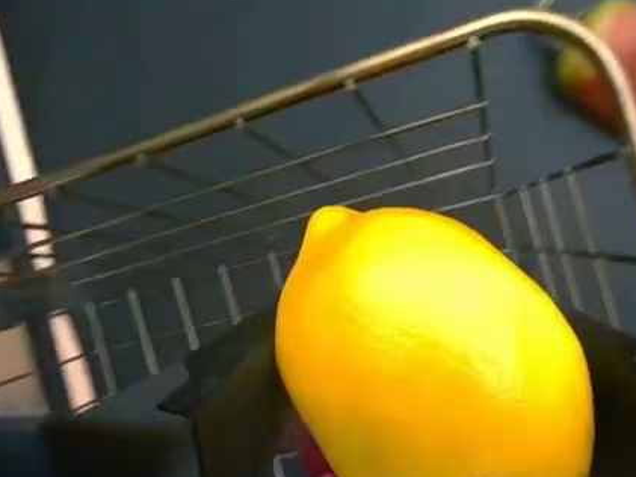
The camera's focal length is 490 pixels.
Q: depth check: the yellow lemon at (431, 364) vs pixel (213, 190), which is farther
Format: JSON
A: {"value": "pixel (213, 190)"}
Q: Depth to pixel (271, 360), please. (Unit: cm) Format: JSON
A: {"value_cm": 8.4}
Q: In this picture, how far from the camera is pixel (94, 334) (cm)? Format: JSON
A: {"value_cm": 29.4}
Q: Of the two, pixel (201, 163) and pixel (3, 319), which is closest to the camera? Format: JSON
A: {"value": "pixel (201, 163)"}
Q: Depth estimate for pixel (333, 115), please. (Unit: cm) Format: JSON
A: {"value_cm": 23.9}
